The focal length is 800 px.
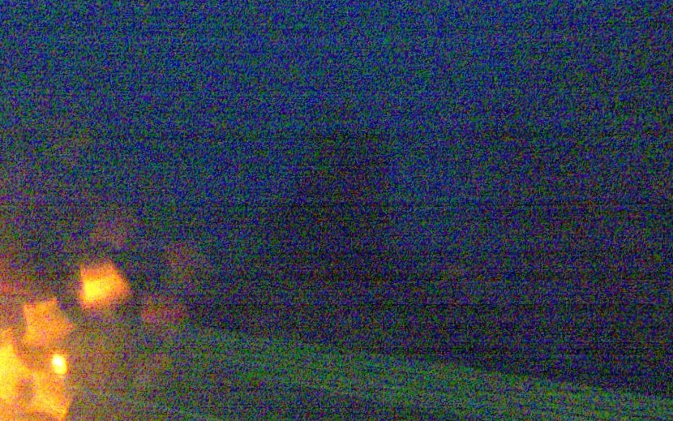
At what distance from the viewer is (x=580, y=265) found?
69.6 feet

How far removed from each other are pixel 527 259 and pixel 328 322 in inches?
268

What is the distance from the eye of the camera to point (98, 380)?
3.73 metres

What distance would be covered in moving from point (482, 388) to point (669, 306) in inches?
665

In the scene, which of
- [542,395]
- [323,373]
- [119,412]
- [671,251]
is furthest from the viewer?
[671,251]

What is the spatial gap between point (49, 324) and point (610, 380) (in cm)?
961

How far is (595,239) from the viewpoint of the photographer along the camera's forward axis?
20.7m

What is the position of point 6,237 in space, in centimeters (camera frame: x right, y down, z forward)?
(-1399, 103, 3300)

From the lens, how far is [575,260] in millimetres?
21287

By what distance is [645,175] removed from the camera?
80.5 ft

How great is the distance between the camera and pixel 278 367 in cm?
1389

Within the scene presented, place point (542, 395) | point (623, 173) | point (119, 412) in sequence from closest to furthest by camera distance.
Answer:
point (119, 412), point (542, 395), point (623, 173)

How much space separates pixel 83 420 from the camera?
3.61 m

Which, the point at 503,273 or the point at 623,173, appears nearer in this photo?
the point at 623,173

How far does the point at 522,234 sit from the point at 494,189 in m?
2.80

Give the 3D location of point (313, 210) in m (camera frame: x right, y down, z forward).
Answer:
(-0.84, 0.03, 27.54)

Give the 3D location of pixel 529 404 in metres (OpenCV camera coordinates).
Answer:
(2.83, 2.75, 11.85)

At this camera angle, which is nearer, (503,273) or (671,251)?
(671,251)

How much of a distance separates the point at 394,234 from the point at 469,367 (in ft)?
57.1

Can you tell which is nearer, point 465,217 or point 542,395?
point 542,395

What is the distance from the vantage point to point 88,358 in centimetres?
430

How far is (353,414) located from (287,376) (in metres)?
1.40

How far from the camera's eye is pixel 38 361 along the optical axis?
3.57 meters
